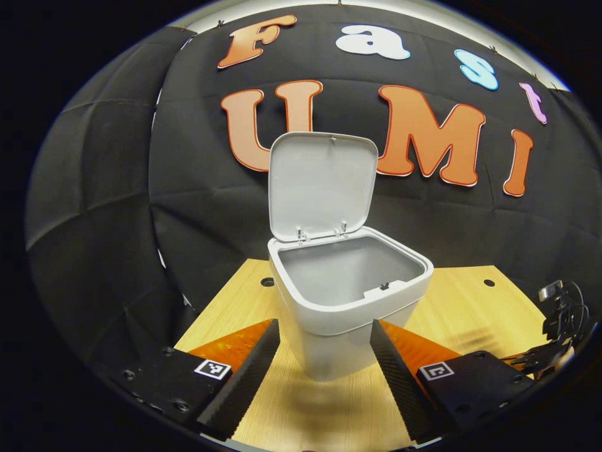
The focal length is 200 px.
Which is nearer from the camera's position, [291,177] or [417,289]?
[417,289]

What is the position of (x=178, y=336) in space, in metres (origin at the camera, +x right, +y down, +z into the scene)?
(-0.576, 0.550, 0.647)

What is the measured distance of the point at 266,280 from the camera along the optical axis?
0.687 metres

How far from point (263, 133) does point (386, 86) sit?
38.8cm

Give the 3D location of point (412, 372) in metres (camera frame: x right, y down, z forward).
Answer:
(0.051, 0.080, 0.060)

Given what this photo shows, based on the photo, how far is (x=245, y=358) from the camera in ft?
0.279

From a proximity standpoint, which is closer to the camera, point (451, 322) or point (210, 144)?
point (451, 322)

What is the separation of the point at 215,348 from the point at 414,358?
115 mm

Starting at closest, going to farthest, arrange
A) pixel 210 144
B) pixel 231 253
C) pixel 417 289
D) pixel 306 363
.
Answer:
pixel 417 289
pixel 306 363
pixel 210 144
pixel 231 253

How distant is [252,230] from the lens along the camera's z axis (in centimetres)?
70.6

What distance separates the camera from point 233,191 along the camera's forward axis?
0.631m

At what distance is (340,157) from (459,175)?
44.0cm

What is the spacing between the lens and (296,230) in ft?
1.191

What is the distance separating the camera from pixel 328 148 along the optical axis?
308 millimetres

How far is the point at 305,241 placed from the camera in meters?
0.377

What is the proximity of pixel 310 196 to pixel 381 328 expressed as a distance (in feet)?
0.880

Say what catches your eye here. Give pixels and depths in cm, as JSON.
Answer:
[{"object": "wooden table", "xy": [474, 307], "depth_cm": 41.3}, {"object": "white bin", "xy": [348, 314], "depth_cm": 18.8}]

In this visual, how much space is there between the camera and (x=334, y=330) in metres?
0.194
